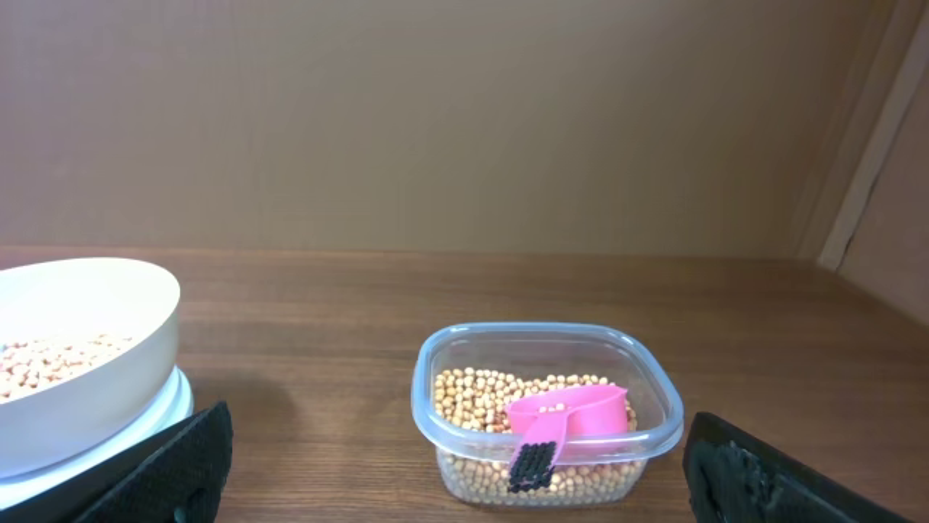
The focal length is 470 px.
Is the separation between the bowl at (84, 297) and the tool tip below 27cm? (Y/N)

N

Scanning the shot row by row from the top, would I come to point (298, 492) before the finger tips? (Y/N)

N

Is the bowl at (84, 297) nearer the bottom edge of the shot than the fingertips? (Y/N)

N

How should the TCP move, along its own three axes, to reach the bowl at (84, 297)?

left 28.1cm; down 9.8cm; forward 23.0cm

